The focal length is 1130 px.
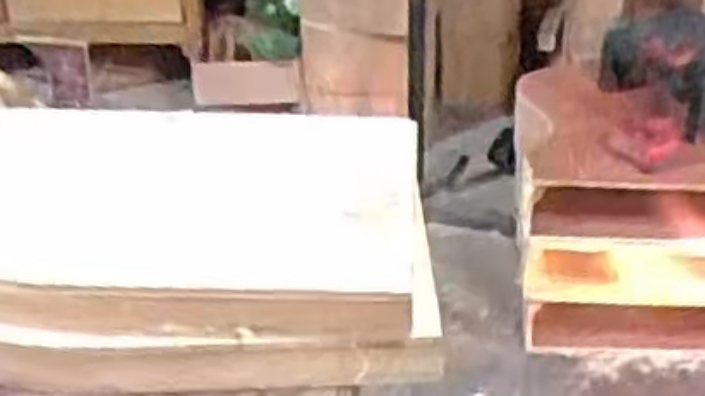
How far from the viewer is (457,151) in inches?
98.69

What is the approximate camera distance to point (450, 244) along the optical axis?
2310 millimetres

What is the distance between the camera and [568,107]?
2.035m

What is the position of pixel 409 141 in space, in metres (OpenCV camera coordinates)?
(0.051, -0.051, 1.015)

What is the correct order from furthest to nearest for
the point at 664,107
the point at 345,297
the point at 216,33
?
1. the point at 216,33
2. the point at 664,107
3. the point at 345,297

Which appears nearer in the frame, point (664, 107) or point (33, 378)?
point (33, 378)

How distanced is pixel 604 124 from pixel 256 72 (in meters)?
0.886

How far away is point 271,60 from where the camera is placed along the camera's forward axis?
100.54 inches

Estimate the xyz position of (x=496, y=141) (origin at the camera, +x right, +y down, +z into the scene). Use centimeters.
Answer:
(32.8, -12.9, 255.0)

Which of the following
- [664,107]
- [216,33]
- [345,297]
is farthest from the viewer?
[216,33]

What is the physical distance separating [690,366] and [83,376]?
130.6 cm

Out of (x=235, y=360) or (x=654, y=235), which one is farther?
(x=654, y=235)

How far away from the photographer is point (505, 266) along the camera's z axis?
2.293 m

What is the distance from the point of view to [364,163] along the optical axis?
985 mm

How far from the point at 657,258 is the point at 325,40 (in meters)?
0.985

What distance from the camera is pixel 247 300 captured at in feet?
2.786

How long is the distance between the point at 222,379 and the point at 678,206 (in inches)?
45.61

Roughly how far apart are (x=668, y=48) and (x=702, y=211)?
30.0 cm

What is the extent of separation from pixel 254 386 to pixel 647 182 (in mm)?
1116

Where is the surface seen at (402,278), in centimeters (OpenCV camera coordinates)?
(3.8, 6.2, 86.2)

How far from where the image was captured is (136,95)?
2.905 m

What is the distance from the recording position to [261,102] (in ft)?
8.644

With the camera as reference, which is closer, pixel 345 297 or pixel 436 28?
pixel 345 297
